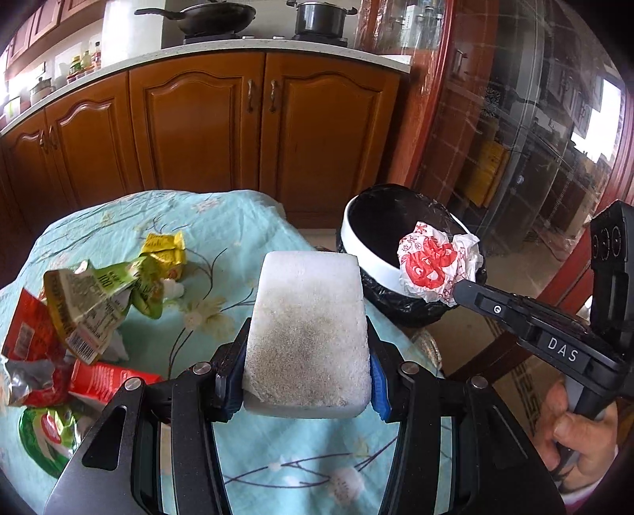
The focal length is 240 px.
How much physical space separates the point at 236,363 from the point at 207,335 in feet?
0.450

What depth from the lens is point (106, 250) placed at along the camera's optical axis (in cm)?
25.5

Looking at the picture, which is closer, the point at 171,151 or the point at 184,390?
the point at 184,390

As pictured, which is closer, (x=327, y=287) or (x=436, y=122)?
(x=327, y=287)

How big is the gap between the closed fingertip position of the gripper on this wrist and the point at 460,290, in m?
0.106

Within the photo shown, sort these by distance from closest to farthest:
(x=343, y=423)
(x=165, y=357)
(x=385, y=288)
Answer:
(x=343, y=423)
(x=165, y=357)
(x=385, y=288)

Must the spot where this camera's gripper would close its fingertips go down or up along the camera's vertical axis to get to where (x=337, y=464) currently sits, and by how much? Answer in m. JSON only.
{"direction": "down", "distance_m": 0.111}

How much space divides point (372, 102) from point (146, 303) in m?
0.843

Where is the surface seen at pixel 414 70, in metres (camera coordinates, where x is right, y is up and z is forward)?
(0.399, 0.693, 0.626)

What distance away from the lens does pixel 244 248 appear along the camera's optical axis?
0.283m

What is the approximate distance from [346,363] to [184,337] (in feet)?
0.551

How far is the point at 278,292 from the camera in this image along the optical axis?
0.102 metres

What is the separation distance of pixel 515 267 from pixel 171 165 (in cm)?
174.0

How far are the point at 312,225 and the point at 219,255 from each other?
0.781m

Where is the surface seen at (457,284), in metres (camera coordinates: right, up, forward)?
(0.103, -0.016, 0.142)

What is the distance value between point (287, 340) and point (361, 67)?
0.836 meters

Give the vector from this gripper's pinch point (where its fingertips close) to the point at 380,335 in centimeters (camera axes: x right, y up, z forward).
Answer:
(7.1, -3.6, 8.3)

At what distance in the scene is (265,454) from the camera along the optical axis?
13.0 centimetres

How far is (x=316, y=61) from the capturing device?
22.17 inches

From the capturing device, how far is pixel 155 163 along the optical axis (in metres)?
0.700

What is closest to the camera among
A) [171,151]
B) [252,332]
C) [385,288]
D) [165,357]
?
[252,332]

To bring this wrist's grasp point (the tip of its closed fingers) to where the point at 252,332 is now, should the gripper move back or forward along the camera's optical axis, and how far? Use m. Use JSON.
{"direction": "back", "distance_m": 0.040}

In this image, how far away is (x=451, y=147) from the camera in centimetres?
54.1

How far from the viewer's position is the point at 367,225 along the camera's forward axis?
1.195 feet

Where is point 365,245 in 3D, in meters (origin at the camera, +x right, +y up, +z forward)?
(0.066, 0.016, 0.262)

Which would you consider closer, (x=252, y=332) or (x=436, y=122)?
(x=252, y=332)

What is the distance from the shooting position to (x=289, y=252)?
118 millimetres
